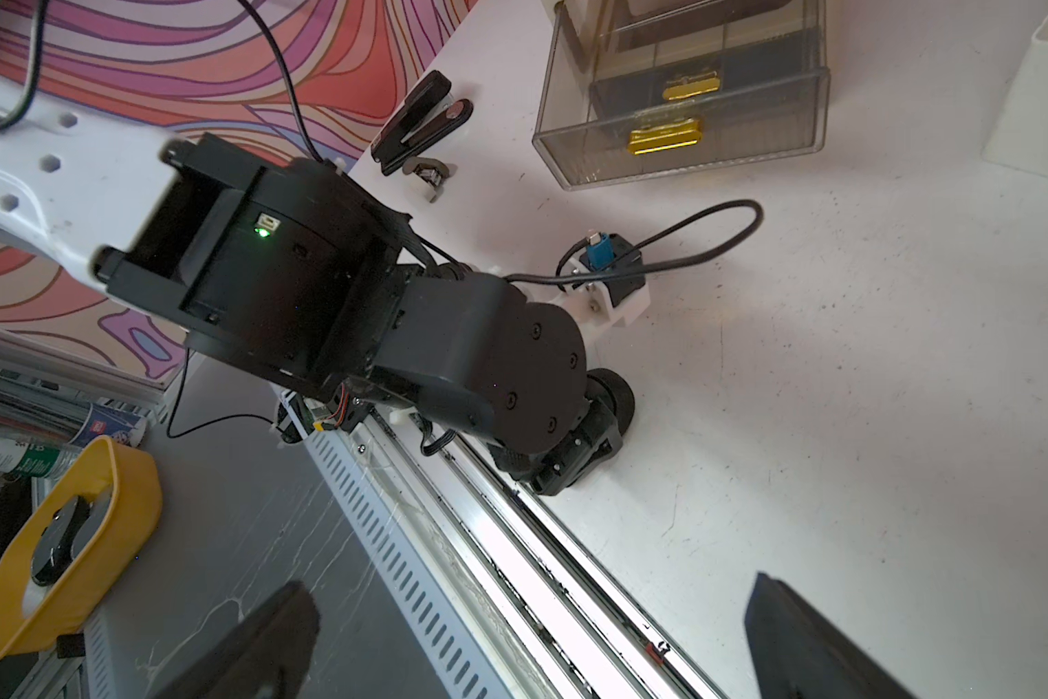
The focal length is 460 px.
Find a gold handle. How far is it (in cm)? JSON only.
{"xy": [680, 133], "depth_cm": 31.7}
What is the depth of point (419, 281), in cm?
19.6
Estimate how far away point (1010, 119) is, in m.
0.30
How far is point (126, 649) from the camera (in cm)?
53.7
